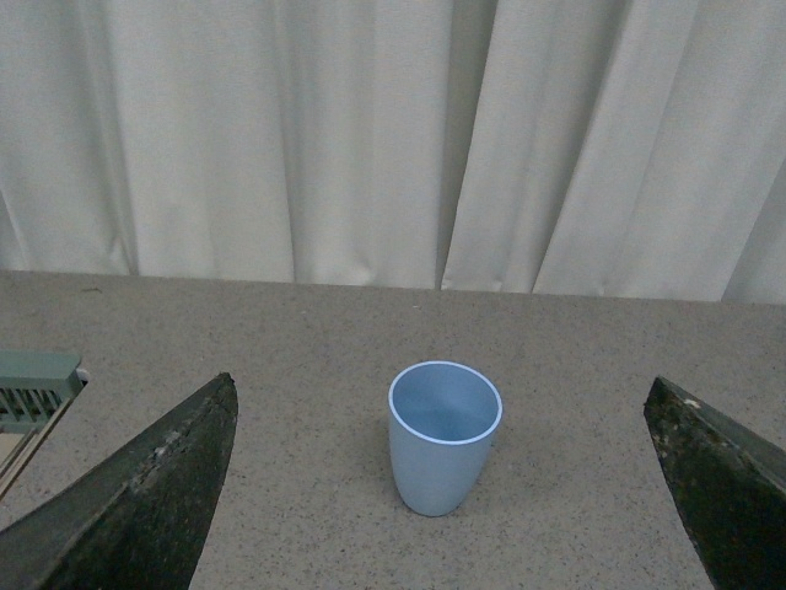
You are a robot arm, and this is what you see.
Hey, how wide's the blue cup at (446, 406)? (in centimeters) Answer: Roughly 7.0 centimeters.
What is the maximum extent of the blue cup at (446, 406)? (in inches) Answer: Roughly 4.5 inches.
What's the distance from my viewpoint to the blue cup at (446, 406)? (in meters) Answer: Roughly 0.392 meters.
